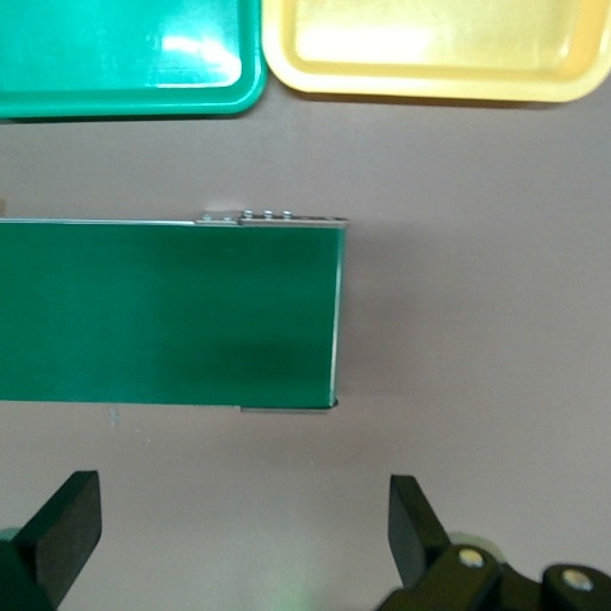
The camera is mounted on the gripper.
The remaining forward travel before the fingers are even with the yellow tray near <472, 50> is 25.0 centimeters.
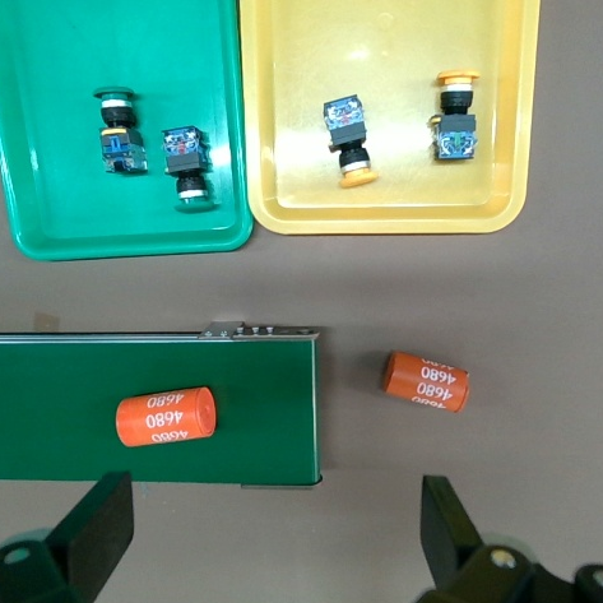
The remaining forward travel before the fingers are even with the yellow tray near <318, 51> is 34.3 centimeters.
